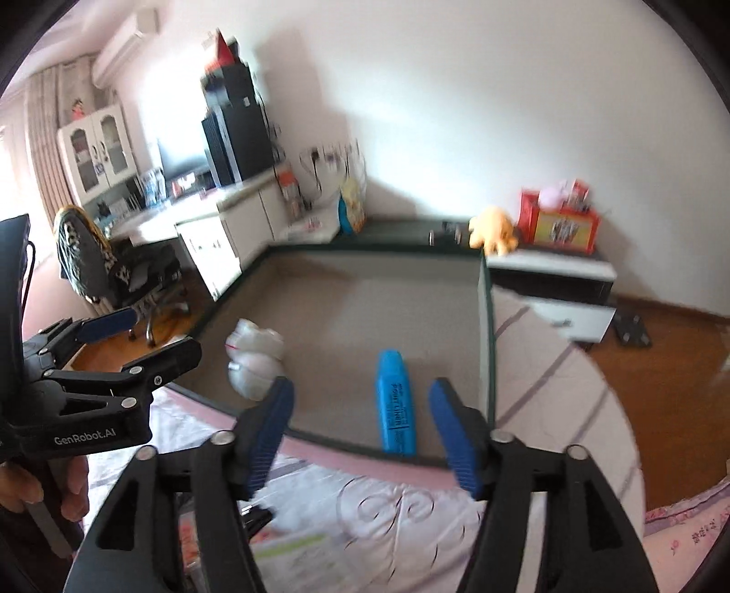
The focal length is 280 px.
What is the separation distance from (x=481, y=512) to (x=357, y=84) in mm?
1368

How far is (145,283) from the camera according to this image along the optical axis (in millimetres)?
1352

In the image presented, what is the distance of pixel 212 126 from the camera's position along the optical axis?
0.861m

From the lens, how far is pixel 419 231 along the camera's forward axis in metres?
1.133

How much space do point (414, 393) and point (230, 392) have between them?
17.3 centimetres

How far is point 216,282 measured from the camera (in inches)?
46.66

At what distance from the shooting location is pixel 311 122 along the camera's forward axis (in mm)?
1089

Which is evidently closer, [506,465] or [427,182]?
[506,465]

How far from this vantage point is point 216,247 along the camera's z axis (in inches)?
40.48

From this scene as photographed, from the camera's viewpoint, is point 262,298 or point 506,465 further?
point 262,298

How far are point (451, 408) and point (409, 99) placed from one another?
125.0 centimetres

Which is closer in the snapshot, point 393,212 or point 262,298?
point 262,298

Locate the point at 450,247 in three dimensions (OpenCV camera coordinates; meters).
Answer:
(0.102, -0.072, 0.299)

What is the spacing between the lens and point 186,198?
1.261 meters

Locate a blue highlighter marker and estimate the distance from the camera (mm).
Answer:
(395, 410), 200 mm

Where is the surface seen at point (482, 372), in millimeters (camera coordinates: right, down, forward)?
(99, 49, 206)

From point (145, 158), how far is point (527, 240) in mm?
2557

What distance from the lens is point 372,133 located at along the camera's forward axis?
3.493ft
